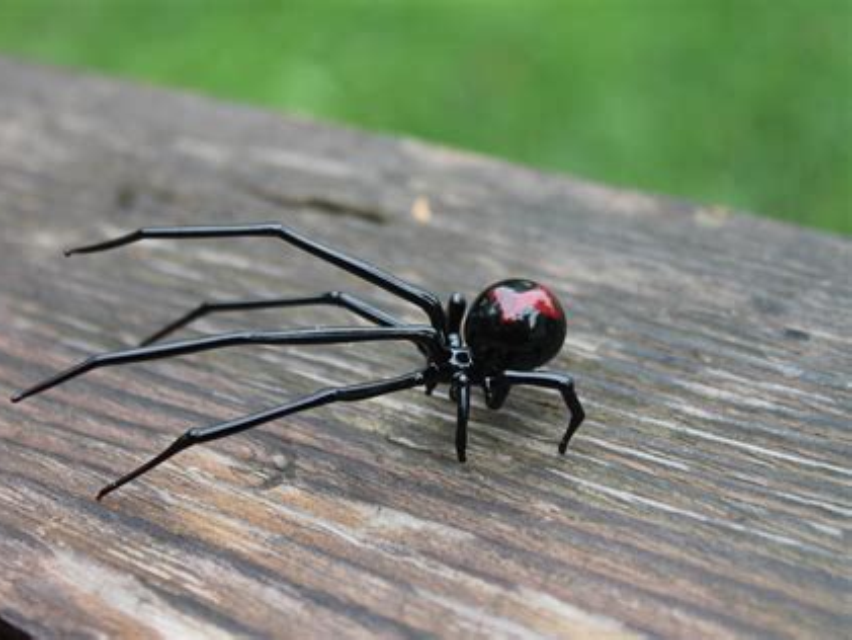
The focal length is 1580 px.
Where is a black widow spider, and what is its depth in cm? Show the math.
Location: (442, 341)
Edges: (17, 393), (563, 341)
Apparent span = sqrt((563 - 17)^2 + (393 - 341)^2) = 548 px
True span ≈ 6.5 cm
Depth = focal length * true span / apparent span = 1580 * 6.5 / 548 = 18.7 cm
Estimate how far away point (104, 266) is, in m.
0.21
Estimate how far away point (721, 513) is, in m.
0.16
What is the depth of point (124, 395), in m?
0.18
